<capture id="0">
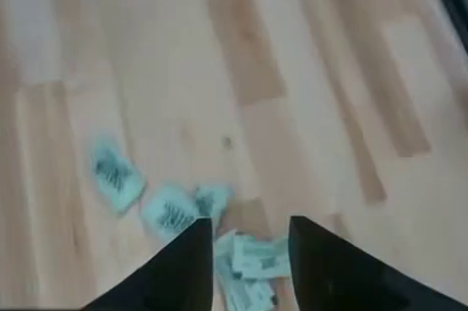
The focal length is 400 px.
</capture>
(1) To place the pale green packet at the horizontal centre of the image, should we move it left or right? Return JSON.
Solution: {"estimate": "right"}
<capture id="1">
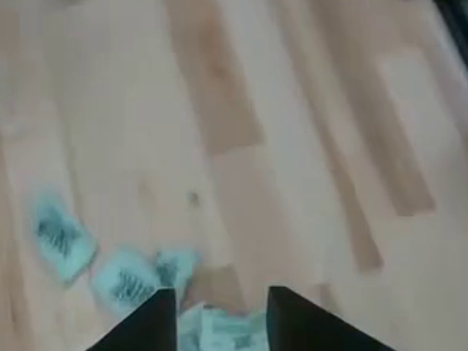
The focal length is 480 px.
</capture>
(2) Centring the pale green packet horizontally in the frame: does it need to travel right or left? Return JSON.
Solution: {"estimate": "right"}
